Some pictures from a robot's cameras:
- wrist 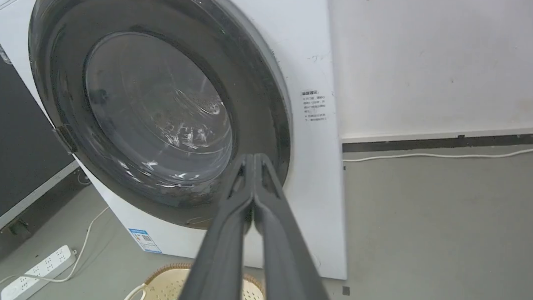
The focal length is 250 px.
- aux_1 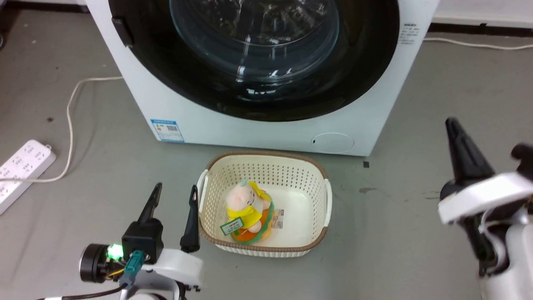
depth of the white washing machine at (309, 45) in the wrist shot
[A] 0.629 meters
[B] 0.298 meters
[B]
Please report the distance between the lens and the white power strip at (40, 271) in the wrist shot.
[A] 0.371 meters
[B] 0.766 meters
[B]
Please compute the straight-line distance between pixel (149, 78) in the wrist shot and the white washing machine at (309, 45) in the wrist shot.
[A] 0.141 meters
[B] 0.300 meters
[B]
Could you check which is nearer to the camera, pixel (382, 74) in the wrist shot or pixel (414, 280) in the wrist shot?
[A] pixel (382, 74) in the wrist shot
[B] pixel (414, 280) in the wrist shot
[B]
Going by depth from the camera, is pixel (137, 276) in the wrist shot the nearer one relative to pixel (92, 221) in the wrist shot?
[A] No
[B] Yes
[B]
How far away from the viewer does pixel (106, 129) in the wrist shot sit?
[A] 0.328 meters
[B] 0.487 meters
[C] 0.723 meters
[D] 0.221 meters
[B]
